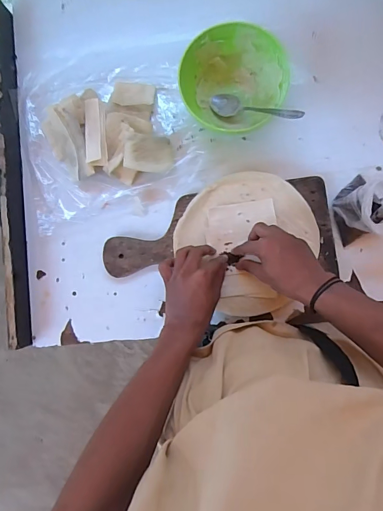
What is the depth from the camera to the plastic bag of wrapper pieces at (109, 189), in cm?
57.1
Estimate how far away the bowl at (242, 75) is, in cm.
55.4
